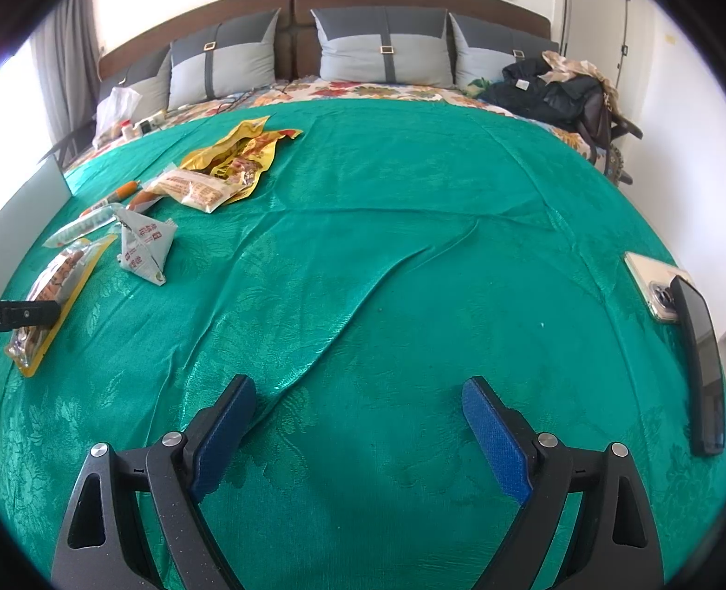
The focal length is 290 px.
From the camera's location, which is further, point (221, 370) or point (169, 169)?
point (169, 169)

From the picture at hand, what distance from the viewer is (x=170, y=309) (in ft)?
0.457

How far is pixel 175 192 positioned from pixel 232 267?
116mm

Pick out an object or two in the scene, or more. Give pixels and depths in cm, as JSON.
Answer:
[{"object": "floral bedspread", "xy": [360, 90], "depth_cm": 79.8}]

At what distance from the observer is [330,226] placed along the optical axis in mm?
182

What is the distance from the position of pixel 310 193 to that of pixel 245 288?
100 mm

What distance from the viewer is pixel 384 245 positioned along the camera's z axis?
17.0 centimetres

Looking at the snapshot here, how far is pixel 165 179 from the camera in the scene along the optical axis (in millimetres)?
197

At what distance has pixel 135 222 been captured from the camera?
13.7 centimetres

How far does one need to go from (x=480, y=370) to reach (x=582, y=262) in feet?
0.443

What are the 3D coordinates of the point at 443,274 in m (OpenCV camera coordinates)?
(0.045, -0.012, 0.156)

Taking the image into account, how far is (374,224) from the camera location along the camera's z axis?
0.183 meters

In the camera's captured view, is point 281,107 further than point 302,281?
Yes

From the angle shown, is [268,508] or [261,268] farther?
[261,268]

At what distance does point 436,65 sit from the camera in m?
0.891

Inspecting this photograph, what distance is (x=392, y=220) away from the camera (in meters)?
0.186

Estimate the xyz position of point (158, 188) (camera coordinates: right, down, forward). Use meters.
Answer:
(-0.184, -0.098, 0.196)

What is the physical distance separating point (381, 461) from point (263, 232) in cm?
15.4
